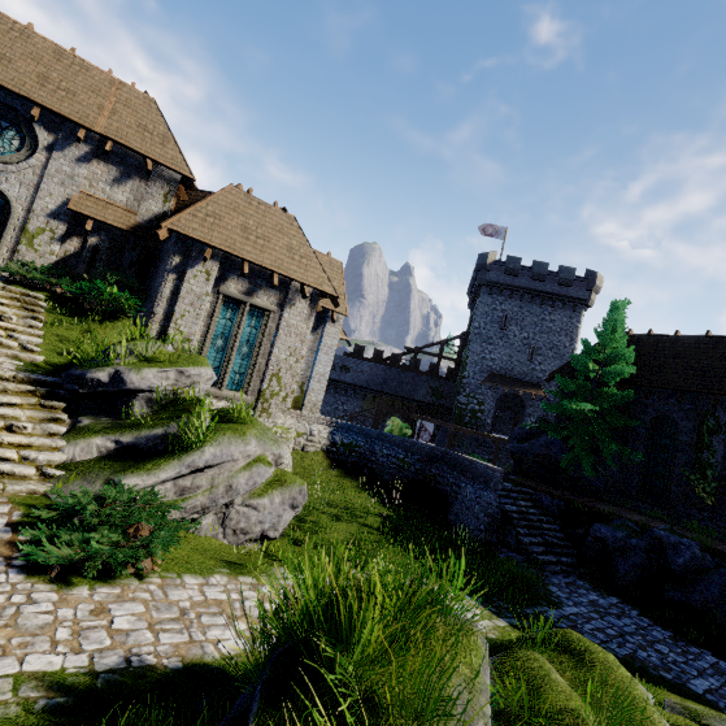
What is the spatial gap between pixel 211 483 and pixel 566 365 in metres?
21.5

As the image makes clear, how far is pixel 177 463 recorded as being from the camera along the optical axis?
8.37 metres

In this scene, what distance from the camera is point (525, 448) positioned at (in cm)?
2057

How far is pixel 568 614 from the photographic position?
1044cm

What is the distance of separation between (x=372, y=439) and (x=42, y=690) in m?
15.9

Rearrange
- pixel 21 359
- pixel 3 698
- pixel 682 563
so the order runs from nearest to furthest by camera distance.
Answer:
1. pixel 3 698
2. pixel 21 359
3. pixel 682 563

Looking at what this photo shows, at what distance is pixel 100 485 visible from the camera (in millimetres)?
7809

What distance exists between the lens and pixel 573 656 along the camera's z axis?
21.2ft

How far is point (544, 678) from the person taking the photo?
5.77 metres

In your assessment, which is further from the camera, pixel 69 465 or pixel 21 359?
pixel 21 359

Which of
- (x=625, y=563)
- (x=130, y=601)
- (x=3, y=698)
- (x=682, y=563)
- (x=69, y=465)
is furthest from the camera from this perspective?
(x=625, y=563)

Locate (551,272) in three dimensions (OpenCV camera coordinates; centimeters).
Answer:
(1827, -882, 3892)

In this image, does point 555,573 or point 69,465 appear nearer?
point 69,465

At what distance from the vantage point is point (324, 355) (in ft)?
70.8

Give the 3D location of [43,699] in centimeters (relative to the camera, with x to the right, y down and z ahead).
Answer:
(-293, 309, 411)

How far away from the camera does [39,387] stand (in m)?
9.37

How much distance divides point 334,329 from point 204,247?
27.2 ft

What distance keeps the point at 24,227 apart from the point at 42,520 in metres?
12.4

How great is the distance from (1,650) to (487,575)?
1001 centimetres

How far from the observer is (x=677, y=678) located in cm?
851

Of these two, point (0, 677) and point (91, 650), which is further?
point (91, 650)

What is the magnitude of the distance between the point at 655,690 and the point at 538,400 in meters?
33.1

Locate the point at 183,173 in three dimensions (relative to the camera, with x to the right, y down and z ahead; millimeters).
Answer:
(-7166, -7673, 16819)
